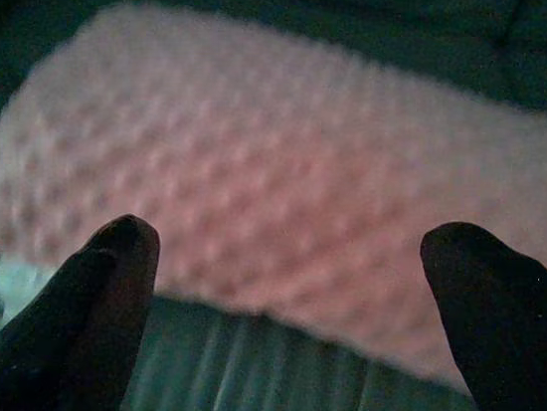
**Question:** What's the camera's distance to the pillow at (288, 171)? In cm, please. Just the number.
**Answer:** 18.9

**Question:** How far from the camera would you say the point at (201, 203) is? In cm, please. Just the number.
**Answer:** 18.1

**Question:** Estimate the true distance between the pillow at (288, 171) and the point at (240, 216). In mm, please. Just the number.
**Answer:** 31

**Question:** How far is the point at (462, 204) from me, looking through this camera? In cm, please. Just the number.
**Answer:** 19.1

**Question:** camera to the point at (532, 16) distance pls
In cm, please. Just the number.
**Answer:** 47.8

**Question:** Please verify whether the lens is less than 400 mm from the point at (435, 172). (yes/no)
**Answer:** Yes.

